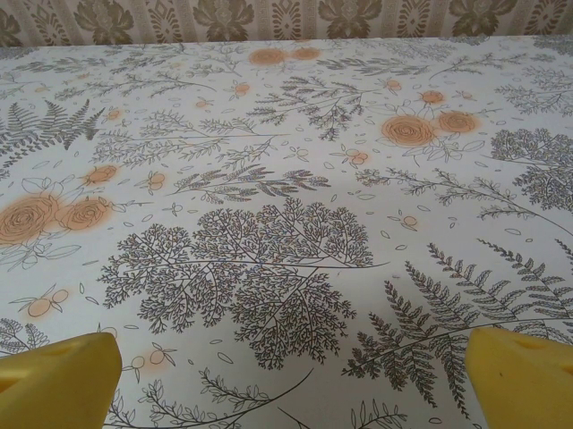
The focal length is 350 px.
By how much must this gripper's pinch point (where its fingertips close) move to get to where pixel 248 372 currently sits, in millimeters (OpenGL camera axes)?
(-20, -37, -67)

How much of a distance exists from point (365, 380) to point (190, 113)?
0.831 feet

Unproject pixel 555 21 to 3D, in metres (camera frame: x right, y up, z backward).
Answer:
(0.293, 0.212, -0.381)

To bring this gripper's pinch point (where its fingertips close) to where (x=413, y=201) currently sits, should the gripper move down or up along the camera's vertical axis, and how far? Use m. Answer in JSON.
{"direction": "up", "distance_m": 0.044}

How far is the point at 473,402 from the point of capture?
14.7 cm

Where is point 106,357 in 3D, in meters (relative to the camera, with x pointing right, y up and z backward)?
(-0.046, -0.037, -0.088)

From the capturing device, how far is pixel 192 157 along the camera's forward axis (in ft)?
0.871

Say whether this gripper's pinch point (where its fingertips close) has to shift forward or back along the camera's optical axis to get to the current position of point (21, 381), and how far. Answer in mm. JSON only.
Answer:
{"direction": "back", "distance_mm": 25}

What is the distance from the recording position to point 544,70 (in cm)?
32.2

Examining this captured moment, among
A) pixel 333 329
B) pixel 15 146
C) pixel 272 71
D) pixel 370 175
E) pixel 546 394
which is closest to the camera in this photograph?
pixel 546 394

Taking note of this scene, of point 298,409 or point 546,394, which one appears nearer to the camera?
point 546,394

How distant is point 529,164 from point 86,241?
11.80 inches

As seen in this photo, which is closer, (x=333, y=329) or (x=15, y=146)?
(x=333, y=329)

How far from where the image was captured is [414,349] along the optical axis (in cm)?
16.3

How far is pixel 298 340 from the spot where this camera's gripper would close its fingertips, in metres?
0.080

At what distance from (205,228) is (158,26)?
0.313 metres

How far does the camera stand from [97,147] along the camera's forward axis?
0.281 metres

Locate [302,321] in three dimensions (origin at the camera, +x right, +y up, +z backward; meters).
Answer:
(0.007, -0.054, -0.175)

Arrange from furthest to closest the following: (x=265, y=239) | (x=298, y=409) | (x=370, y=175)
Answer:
1. (x=370, y=175)
2. (x=265, y=239)
3. (x=298, y=409)

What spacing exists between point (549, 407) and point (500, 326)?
0.380ft

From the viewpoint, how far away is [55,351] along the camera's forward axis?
0.260 feet

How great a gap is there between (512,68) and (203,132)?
294 millimetres

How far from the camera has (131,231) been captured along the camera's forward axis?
220mm

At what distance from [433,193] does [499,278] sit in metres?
0.067

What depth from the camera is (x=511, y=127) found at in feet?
0.883

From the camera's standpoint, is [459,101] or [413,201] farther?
[459,101]

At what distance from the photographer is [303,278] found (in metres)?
0.191
